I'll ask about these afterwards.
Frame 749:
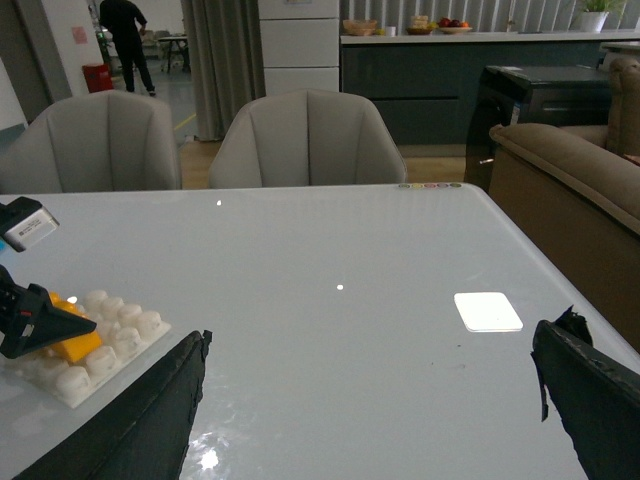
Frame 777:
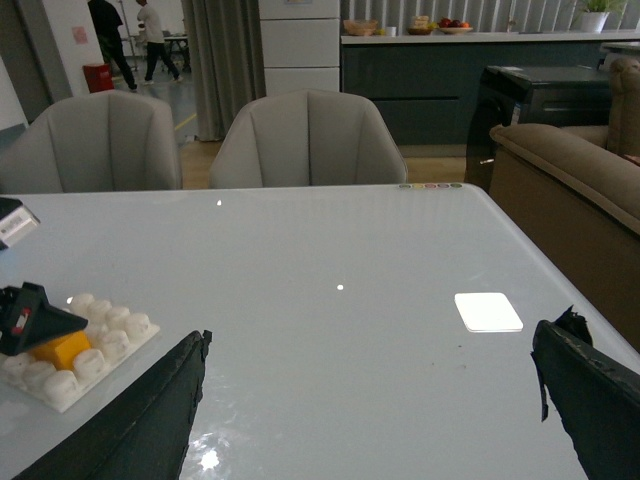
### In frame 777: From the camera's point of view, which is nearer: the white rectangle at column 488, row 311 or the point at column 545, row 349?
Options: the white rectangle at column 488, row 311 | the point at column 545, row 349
the point at column 545, row 349

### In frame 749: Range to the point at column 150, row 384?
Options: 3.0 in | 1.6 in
3.0 in

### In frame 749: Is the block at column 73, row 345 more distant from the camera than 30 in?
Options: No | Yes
No

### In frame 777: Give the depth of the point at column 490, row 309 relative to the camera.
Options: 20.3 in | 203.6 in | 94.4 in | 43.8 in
20.3 in

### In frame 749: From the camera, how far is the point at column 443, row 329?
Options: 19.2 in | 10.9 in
19.2 in

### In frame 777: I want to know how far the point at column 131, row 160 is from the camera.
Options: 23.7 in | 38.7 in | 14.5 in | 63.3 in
38.7 in

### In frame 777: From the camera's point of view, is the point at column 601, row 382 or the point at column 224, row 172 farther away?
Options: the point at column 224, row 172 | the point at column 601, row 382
the point at column 224, row 172

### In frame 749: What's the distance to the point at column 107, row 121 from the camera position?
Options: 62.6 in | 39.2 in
39.2 in

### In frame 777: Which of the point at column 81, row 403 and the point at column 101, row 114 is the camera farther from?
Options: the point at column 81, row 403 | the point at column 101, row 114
the point at column 101, row 114

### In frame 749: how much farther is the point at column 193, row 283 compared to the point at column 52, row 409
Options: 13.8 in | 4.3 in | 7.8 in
7.8 in

